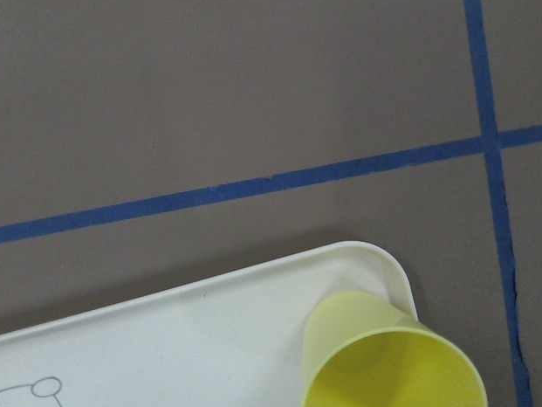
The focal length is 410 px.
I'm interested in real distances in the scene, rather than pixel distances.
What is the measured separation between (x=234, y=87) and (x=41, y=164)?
12.1 cm

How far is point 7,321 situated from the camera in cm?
24.4

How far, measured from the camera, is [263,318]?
24.5cm

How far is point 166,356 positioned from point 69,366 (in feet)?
0.194

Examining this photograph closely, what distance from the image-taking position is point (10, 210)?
239mm

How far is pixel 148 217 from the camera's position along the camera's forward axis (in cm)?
24.1

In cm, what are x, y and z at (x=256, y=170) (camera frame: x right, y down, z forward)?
(-0.9, -1.9, 23.9)

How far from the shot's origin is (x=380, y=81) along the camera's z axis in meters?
0.236

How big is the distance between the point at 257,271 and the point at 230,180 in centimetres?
5.6

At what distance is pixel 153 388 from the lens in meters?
0.247

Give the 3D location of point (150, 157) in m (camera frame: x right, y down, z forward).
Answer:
(-0.071, -0.027, 0.238)

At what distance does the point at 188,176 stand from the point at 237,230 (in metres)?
0.043

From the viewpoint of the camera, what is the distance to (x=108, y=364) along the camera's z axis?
0.245 metres

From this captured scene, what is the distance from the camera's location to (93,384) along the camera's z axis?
246 mm

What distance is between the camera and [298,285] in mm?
244

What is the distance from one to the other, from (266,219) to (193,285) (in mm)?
58

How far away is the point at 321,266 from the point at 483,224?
0.101 metres

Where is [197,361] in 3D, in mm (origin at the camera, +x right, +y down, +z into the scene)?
(-45, 96, 247)
